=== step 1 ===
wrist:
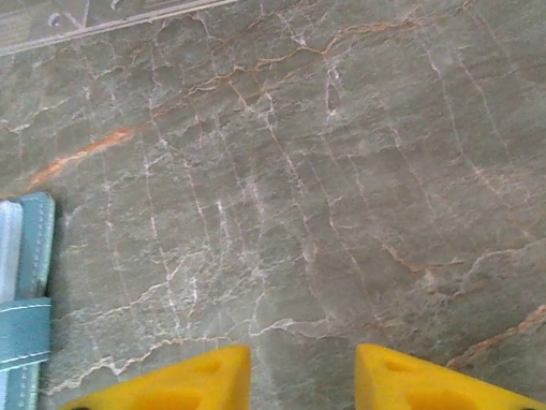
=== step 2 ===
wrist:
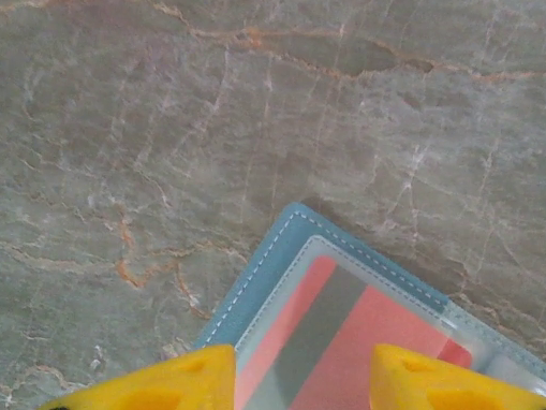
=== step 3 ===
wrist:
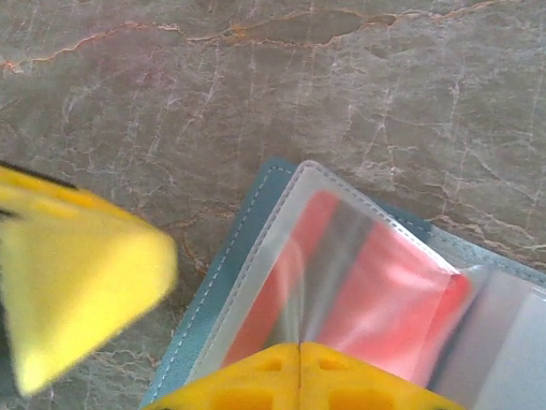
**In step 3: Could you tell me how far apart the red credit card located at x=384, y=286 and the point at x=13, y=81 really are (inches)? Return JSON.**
{"estimate_in": 9.7}

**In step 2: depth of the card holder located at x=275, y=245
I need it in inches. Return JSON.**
{"estimate_in": 5.5}

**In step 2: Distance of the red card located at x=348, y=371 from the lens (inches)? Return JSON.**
{"estimate_in": 4.8}

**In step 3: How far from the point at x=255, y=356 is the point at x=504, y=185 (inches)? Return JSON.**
{"estimate_in": 3.5}

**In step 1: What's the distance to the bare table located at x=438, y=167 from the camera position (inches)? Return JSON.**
{"estimate_in": 4.6}

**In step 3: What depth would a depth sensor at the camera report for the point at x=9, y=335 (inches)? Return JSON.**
{"estimate_in": 3.2}

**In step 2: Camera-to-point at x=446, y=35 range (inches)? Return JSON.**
{"estimate_in": 5.7}

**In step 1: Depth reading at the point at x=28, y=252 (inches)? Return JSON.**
{"estimate_in": 6.4}

